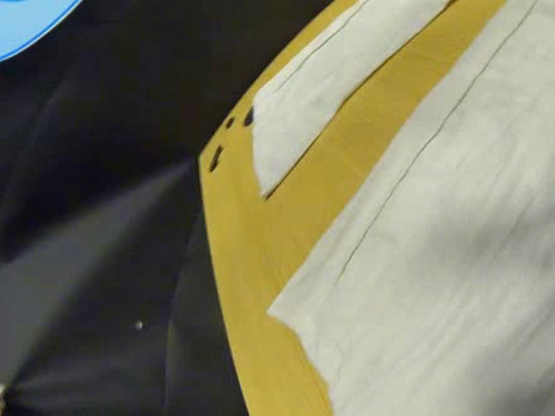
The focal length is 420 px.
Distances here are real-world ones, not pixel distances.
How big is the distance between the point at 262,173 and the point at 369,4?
269 mm

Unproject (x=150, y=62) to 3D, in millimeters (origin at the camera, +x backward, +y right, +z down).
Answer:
(-542, -196, -243)

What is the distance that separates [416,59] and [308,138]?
4.84 inches

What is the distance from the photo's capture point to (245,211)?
41.4 centimetres

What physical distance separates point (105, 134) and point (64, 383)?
0.416 m

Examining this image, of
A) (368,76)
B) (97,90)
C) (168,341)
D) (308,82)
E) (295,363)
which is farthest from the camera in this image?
(168,341)

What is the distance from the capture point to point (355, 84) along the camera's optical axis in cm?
34.5

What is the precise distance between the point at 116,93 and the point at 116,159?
0.120 m

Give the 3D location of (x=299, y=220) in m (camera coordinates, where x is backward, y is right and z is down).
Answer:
(-0.311, 0.017, 0.011)

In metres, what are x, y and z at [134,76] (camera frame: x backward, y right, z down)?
(-0.543, -0.218, -0.222)

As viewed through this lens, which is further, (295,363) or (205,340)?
(205,340)

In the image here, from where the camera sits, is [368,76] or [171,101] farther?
[171,101]

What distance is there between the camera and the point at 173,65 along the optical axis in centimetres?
56.4

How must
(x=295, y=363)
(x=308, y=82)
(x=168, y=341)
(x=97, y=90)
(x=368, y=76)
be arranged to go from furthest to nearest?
(x=168, y=341)
(x=97, y=90)
(x=308, y=82)
(x=368, y=76)
(x=295, y=363)

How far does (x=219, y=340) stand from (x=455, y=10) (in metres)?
0.659

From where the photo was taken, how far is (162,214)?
0.678 meters

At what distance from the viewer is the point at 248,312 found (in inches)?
12.33

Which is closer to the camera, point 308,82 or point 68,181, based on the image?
point 308,82

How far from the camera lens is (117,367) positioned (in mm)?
582

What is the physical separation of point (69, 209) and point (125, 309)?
0.207 meters

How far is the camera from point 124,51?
19.95 inches

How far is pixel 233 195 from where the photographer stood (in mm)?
467

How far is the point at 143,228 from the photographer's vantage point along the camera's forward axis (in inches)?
25.99
